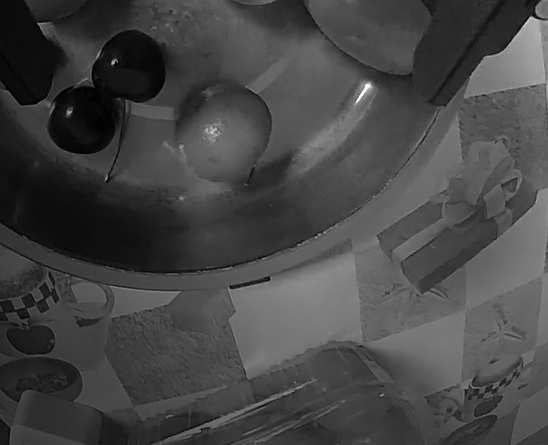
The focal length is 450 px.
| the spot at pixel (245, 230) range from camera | 17.3 cm |
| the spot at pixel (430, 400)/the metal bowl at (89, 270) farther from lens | the spot at pixel (430, 400) |
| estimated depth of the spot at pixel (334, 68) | 17.6 cm |
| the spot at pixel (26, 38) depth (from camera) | 8.5 cm |
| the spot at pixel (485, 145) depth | 20.6 cm |
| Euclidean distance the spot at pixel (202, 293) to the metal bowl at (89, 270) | 6.1 cm |
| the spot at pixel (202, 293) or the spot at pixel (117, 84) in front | the spot at pixel (117, 84) |
